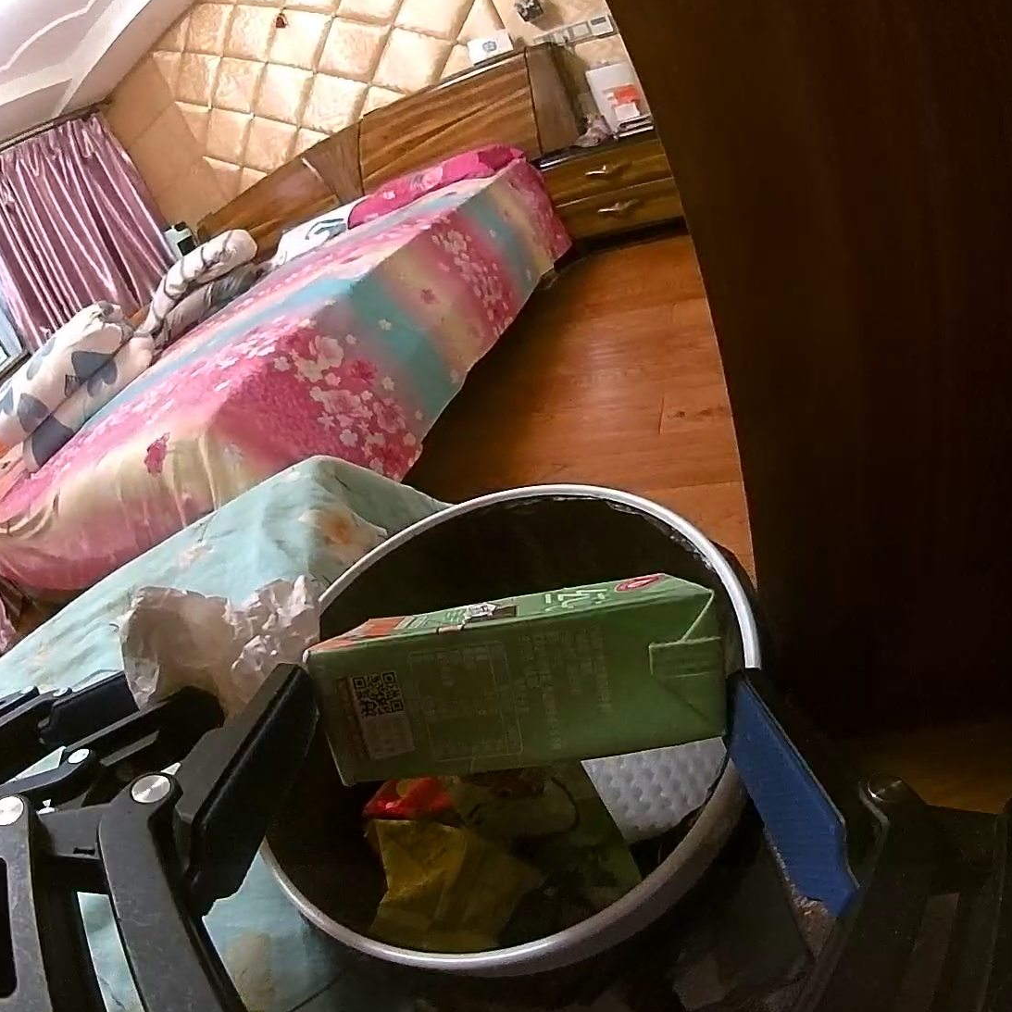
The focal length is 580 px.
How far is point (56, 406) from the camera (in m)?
1.382
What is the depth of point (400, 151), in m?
2.020
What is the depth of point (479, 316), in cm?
130.7
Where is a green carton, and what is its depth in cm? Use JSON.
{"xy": [529, 685], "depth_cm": 10.5}
